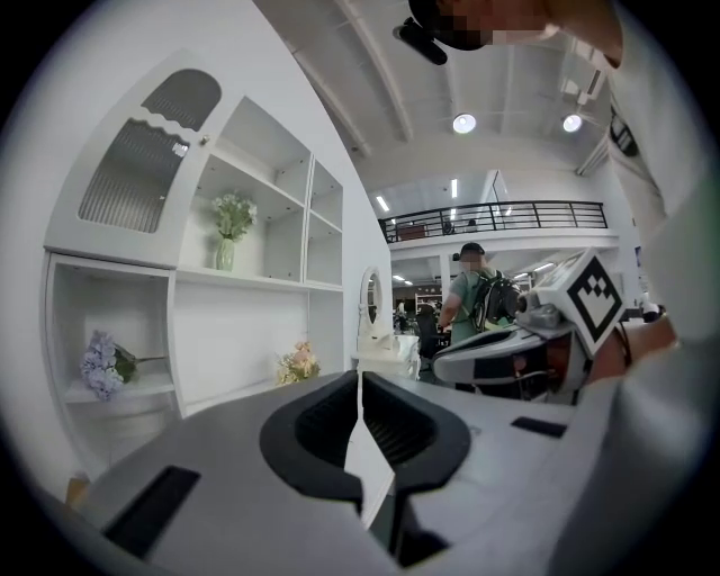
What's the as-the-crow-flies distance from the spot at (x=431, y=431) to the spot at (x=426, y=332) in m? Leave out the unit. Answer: 2.738
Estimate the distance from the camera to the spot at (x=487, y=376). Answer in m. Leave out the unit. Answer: 0.116
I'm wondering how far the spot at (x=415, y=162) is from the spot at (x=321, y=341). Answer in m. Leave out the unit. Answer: 4.024
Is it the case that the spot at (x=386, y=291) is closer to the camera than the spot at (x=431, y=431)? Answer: No
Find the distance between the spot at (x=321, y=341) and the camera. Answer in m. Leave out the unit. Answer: 0.910
